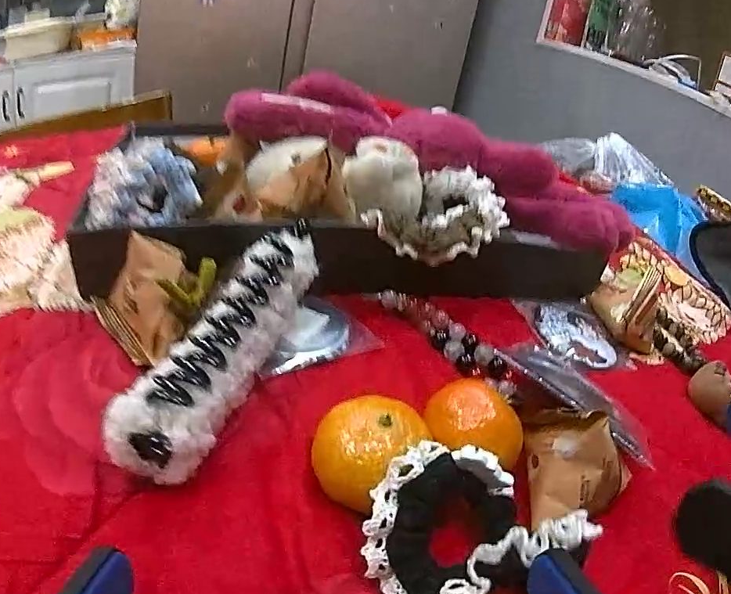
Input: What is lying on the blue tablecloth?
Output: The tablecloth is red, with various small items on it.
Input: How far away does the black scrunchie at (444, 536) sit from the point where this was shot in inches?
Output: 5.4 inches
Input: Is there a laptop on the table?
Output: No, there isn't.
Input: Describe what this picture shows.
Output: A table holds a dark box with a magenta plush toy and other soft items, surrounded by scrunchies, two orange citrus fruits, beads, small brown packets and a fuzzy white item with black zigzag trim.
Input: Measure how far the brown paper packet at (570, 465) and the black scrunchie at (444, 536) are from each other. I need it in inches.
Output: 2.0 inches
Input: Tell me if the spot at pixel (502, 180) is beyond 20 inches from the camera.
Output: no
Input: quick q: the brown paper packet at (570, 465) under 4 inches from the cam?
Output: no
